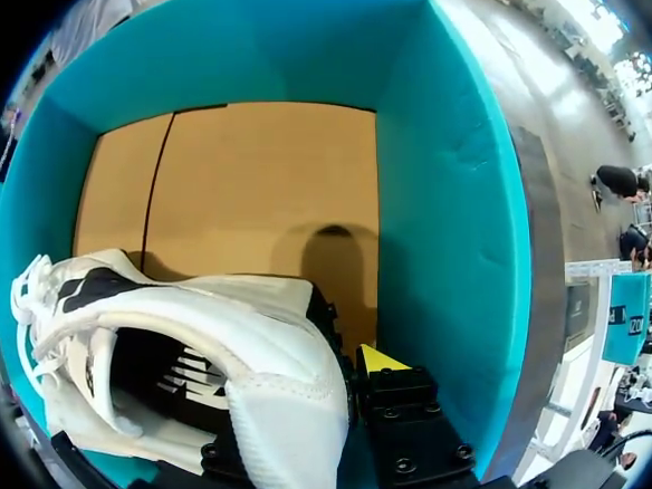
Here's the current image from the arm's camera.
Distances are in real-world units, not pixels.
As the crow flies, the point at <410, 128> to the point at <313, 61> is 9.7 cm.
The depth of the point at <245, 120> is 18.8 cm.
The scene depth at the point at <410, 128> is 12.5 cm.
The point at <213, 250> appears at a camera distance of 17.3 cm.
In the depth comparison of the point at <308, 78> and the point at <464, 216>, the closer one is the point at <464, 216>.
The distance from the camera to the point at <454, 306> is 8.2 cm.
